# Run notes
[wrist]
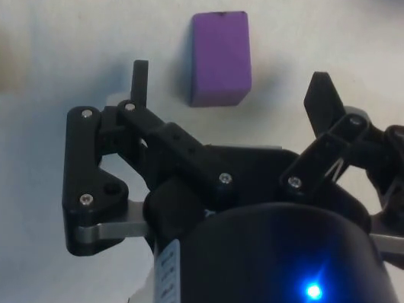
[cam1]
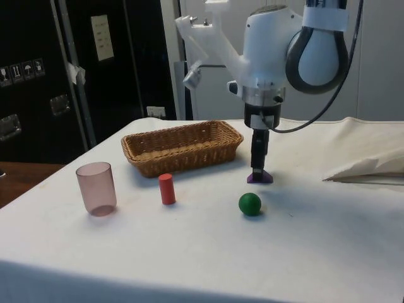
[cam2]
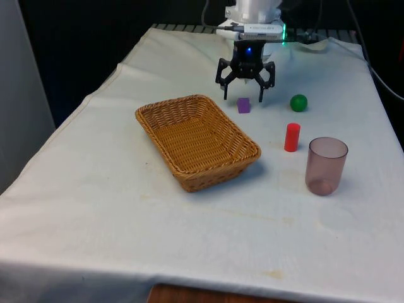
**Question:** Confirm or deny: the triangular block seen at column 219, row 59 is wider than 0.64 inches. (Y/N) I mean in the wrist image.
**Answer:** Y

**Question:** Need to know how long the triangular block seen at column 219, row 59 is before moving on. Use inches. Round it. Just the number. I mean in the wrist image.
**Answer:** 2

